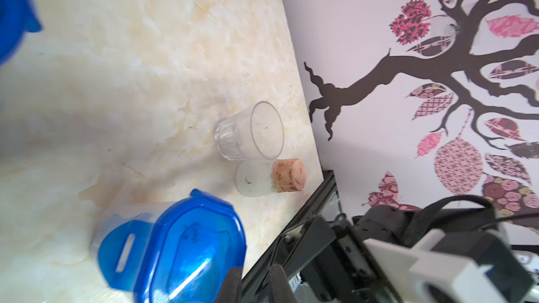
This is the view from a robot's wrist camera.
### Is the corked bottle within 4 cm of the gripper's line of approach?
no

### Give me the depth of the corked bottle. Report lengths in centimetres.
about 33.7 cm

### how far sideways is the tan cap from the tool tip
Report lengths in centimetres.
right 5.4 cm

### Would moving the gripper 50 cm in its pointing direction leave it still before the tan cap?
no

